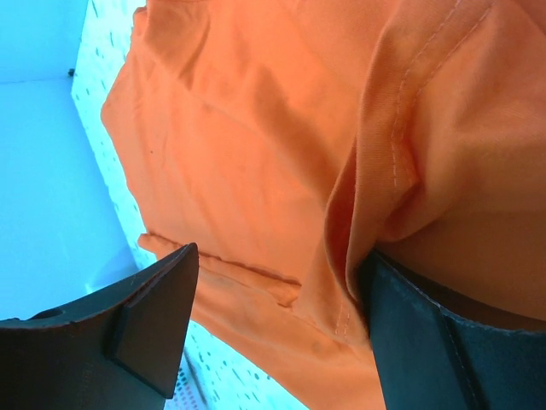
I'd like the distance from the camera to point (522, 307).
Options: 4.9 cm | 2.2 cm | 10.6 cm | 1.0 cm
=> 10.6 cm
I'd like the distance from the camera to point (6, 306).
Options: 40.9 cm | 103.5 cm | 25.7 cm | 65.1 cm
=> 65.1 cm
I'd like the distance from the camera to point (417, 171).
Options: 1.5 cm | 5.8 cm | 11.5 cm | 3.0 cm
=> 11.5 cm
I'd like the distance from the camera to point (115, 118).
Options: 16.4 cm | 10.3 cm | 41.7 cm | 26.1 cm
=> 41.7 cm
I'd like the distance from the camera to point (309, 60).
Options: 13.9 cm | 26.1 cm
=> 13.9 cm
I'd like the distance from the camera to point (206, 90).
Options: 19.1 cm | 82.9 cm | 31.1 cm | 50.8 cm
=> 19.1 cm
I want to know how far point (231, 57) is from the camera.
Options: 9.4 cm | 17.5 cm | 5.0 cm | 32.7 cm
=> 17.5 cm
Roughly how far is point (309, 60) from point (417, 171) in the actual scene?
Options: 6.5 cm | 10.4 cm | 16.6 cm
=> 6.5 cm
